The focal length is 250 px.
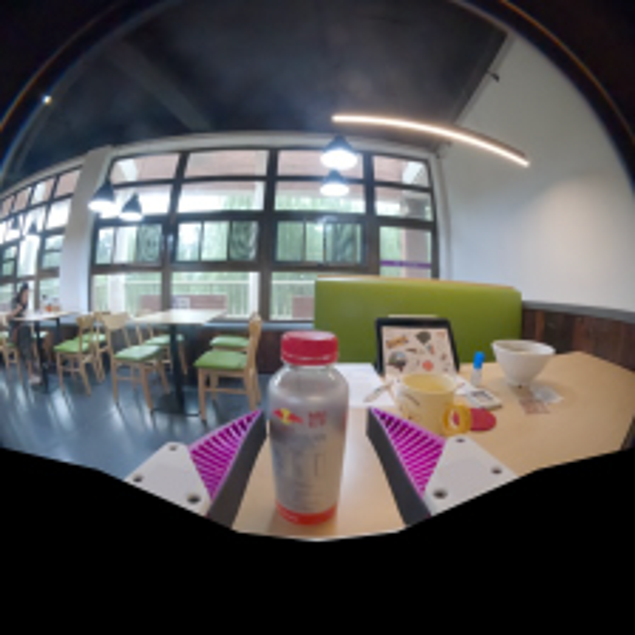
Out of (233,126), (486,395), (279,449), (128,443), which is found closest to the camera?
(279,449)

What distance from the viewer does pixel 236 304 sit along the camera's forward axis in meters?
2.964

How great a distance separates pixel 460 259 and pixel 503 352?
240.2 centimetres

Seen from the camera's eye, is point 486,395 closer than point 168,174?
Yes

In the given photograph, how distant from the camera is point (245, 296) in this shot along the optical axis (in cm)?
297.3

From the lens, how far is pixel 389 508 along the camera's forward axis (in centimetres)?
17.8

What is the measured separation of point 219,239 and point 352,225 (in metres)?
1.676

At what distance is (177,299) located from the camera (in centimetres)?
278.4

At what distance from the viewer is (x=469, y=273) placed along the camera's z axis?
2270 millimetres

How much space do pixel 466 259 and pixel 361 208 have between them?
4.772 feet

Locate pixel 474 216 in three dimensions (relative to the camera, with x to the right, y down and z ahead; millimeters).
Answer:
(1596, -1018, 2013)

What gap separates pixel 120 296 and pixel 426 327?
354.0cm

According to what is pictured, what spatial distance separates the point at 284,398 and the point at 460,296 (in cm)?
131.3

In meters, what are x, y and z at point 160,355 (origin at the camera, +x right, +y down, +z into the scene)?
(-1.387, 0.346, 1.820)

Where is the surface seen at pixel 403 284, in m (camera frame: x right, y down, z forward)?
(0.434, -0.160, 1.212)

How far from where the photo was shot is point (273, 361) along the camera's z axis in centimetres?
267.5

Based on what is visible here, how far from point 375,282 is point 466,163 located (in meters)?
2.114

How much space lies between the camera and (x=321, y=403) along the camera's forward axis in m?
0.128

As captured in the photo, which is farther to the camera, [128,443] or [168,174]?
[168,174]

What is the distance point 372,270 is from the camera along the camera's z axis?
9.825 feet

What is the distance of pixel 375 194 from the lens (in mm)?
2886

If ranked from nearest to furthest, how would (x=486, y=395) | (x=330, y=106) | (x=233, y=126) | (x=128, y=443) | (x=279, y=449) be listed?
(x=279, y=449)
(x=486, y=395)
(x=128, y=443)
(x=330, y=106)
(x=233, y=126)

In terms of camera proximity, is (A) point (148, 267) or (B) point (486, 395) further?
(A) point (148, 267)
